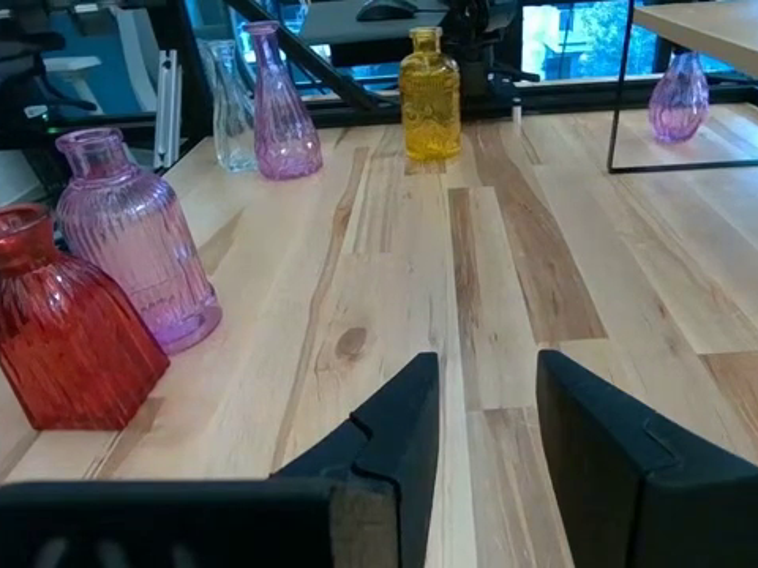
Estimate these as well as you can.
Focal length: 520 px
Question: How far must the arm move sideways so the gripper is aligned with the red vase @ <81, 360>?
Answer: 187 mm left.

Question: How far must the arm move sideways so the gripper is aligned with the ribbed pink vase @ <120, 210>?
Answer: 181 mm left.

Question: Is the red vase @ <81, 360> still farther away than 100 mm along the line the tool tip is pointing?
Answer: Yes.

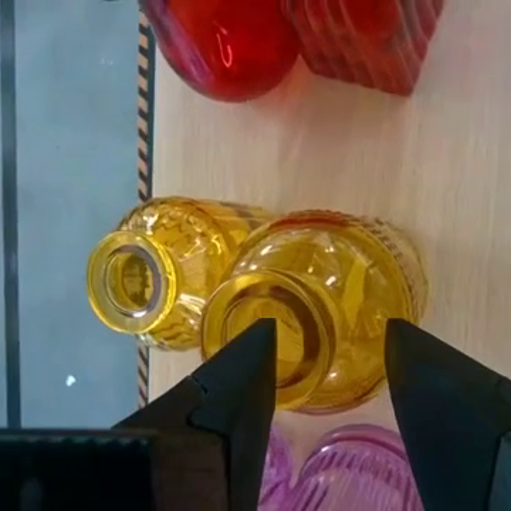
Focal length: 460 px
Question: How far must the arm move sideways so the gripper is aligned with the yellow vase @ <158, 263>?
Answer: 57 mm left.

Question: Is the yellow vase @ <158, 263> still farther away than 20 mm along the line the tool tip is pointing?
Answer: Yes.

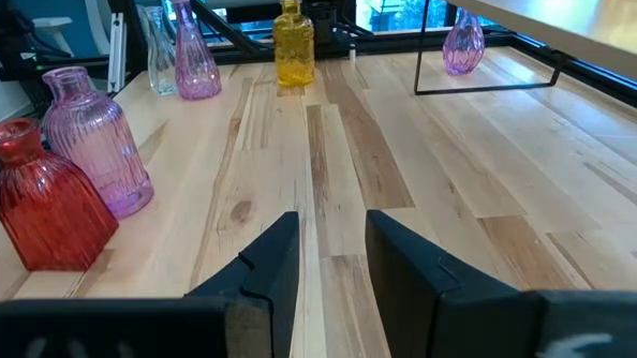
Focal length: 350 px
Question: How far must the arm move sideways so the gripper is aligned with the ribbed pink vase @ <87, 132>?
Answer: 180 mm left.

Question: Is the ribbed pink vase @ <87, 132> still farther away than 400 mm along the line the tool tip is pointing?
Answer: No.

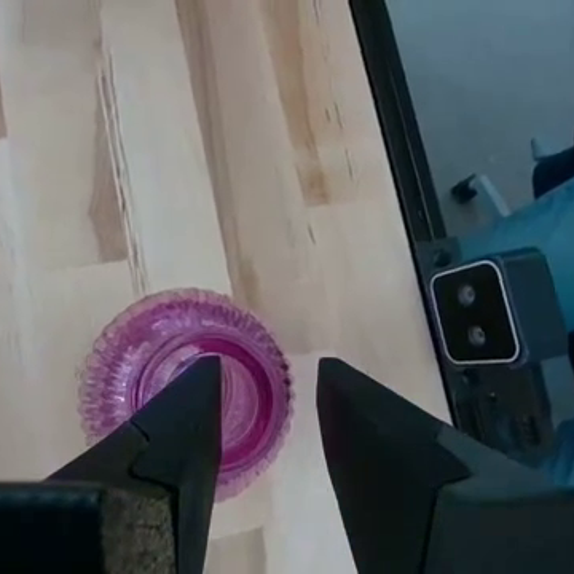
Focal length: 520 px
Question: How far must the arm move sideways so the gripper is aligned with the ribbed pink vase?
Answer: 23 mm left.

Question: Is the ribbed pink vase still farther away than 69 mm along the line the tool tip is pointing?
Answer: No.

